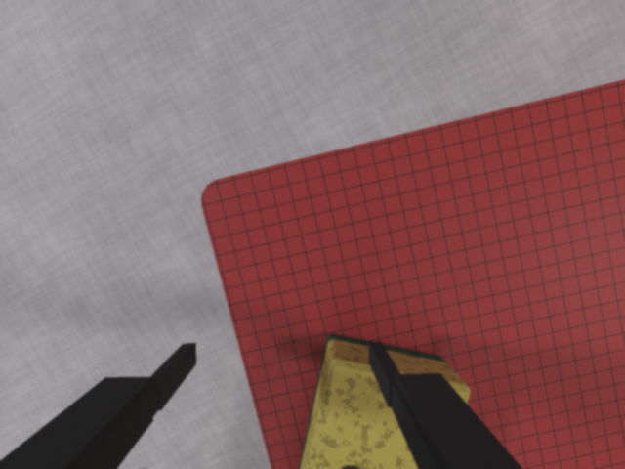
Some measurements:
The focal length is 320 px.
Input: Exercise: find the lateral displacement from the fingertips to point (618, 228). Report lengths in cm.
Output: Close to 15.9 cm right.
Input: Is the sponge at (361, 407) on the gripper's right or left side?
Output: For the sponge at (361, 407), it's right.
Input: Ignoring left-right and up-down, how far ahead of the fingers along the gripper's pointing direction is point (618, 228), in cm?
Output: Around 2.1 cm to go.
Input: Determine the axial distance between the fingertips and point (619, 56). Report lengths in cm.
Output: Estimated 1.9 cm.
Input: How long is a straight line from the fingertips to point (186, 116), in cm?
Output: 11.5 cm, roughly.
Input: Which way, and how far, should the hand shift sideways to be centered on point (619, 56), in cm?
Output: Around 15.4 cm right.
